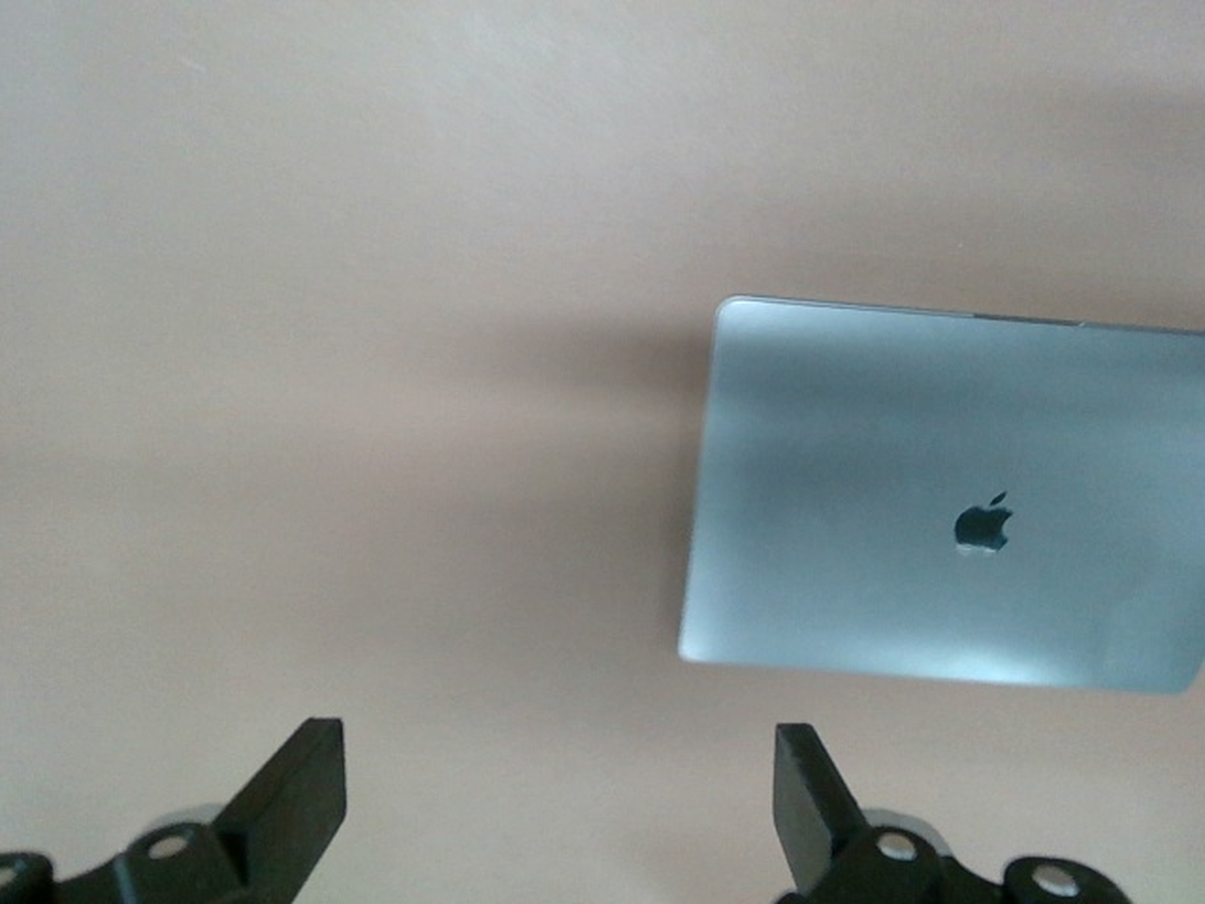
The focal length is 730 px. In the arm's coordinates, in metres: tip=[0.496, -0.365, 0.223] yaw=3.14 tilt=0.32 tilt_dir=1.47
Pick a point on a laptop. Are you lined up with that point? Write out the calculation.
Laptop: pixel (944, 494)
Going straight down, the gripper lands at: (600, 405)
Offset right in the picture ≈ 0.180 m
Offset up in the picture ≈ -0.049 m
Picture right, in the arm's axes = (cos(yaw), sin(yaw)) = (cos(3.14), sin(3.14)) = (-1.000, 0.002)
Picture up, in the arm's axes = (-sin(yaw), cos(yaw)) = (-0.002, -1.000)
Move = offset right * picture right + offset up * picture up = 0.180 * (-1.000, 0.002) + (-0.049) * (-0.002, -1.000) = (-0.180, 0.049) m
New position = tip + move = (0.496, -0.365) + (-0.180, 0.049) = (0.316, -0.316) m
Length of the move = sqrt((-0.180)^2 + 0.049^2) = 0.187 m
Lined up (within 0.02 m)? 0.187 >= 0.02, so no
